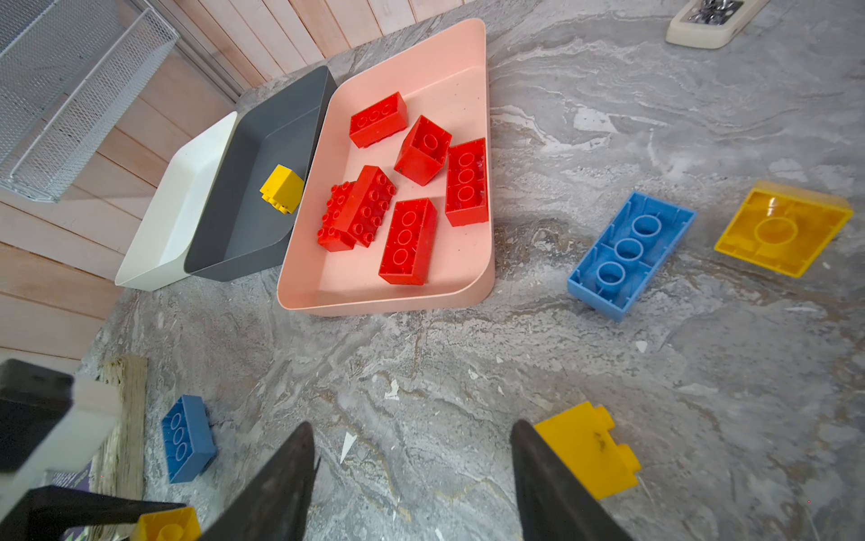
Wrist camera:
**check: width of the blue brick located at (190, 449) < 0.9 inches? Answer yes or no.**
No

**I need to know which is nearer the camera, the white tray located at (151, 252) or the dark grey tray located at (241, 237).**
dark grey tray

